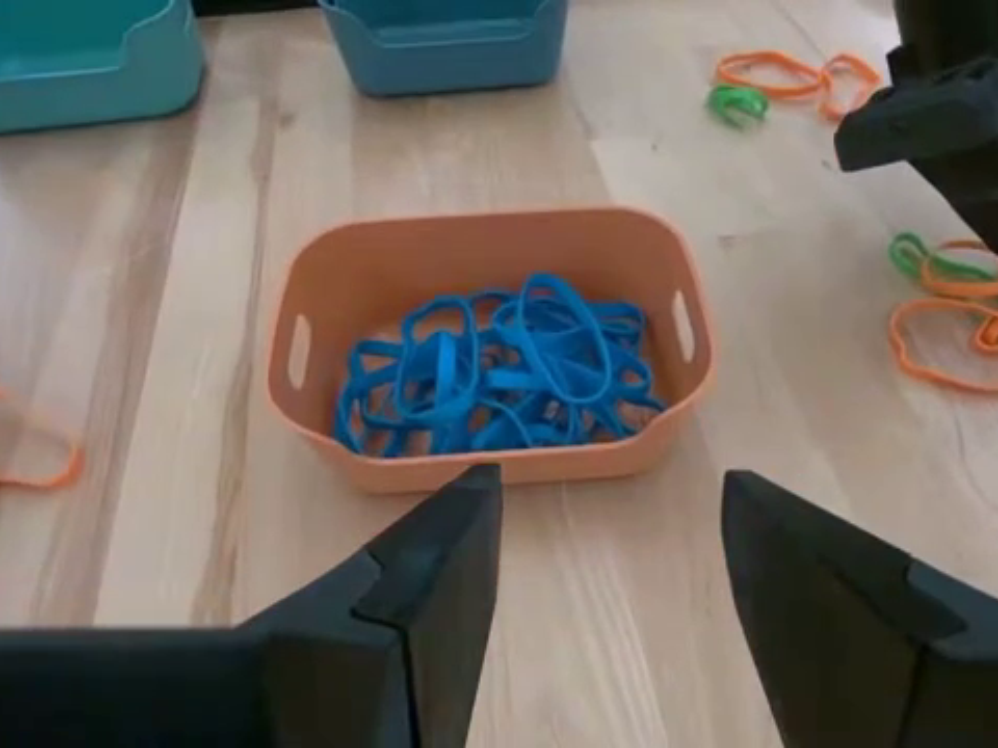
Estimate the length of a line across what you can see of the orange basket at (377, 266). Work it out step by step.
True span ≈ 15.4 cm
Edges: (271, 363), (709, 336)
Span in pixels = √((709 - 271)² + (363 - 336)²) = 439 px
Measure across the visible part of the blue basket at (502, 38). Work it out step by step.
True span ≈ 13.5 cm
Edges: (339, 47), (560, 47)
Span in pixels = 560 - 339 = 221 px
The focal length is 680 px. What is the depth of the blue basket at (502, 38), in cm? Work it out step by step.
Depth = focal length × true span / span in pixels = 680 × 13.5 / 221 = 41.5 cm
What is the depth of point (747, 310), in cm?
32.4
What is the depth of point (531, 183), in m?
0.38
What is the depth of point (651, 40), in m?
0.48
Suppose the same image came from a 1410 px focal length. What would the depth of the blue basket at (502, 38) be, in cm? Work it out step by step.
Depth = focal length × true span / span in pixels = 1410 × 13.5 / 221 = 86.1 cm
